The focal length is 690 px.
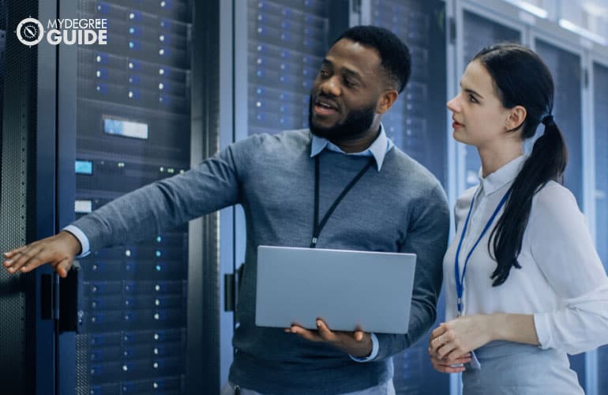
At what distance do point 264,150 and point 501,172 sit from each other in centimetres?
60

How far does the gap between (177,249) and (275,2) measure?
3.41 feet

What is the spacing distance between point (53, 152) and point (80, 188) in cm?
18

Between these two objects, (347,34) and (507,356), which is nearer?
(507,356)

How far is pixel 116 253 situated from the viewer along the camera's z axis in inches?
84.1

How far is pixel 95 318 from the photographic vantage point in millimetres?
2088

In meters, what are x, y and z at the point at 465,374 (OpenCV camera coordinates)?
(0.38, 0.42, 1.65)

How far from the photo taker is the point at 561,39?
169 inches

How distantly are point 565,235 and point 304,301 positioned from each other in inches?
23.0

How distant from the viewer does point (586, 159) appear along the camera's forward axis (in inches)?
177

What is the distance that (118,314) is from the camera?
213cm

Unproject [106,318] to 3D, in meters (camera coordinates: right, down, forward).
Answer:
(-0.60, 0.37, 2.11)

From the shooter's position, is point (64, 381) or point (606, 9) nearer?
point (64, 381)

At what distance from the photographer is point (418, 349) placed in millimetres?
3334

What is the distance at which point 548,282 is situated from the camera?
1.56 metres

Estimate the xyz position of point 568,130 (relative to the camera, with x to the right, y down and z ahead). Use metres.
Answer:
(1.71, -0.43, 4.49)

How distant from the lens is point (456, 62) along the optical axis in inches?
136

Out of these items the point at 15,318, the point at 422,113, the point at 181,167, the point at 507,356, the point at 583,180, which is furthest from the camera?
the point at 583,180

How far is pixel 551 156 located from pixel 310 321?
68 cm

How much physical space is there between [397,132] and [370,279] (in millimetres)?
1895

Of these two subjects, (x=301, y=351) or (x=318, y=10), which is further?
(x=318, y=10)

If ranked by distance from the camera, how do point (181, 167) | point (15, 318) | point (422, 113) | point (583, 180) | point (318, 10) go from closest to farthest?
point (15, 318) < point (181, 167) < point (318, 10) < point (422, 113) < point (583, 180)

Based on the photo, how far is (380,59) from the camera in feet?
6.19
